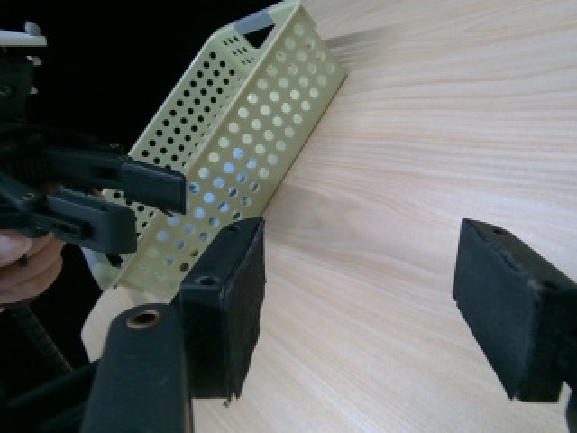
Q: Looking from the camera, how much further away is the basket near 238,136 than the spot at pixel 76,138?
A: around 3.0 inches
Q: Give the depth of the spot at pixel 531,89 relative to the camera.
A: around 8.7 inches
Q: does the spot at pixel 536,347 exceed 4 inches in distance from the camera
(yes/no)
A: no
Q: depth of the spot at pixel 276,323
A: around 11.0 inches
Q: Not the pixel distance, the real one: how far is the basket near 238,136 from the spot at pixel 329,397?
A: around 8.5 inches
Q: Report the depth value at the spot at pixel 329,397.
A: around 8.7 inches
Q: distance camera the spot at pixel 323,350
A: around 9.4 inches
